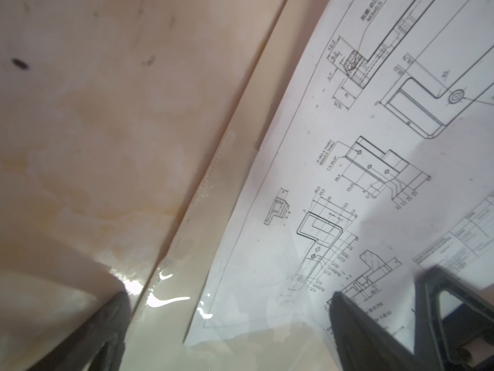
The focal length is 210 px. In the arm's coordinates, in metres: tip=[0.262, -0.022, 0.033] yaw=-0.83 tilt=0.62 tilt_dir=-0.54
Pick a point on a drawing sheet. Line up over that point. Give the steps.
Drawing sheet: at (388, 186)
Going straight down, the gripper lands at: (199, 269)
Gap right in the image ≈ 0.113 m
Gap up in the image ≈ 0.036 m
Image right, in the arm's axes = (cos(yaw), sin(yaw)) = (cos(-0.83), sin(-0.83)) = (0.675, -0.738)
Image up, in the arm's axes = (-sin(yaw), cos(yaw)) = (0.738, 0.675)
Move = gap right × image right + gap up × image up = 0.113 × (0.675, -0.738) + 0.036 × (0.738, 0.675) = (0.103, -0.059) m
Target = tip + move = (0.262, -0.022) + (0.103, -0.059) = (0.365, -0.081) m
Distance to move = √(0.103² + (-0.059)²) = 0.119 m
Lined up before moving (within 0.02 m)? 0.119 ≥ 0.02, so no
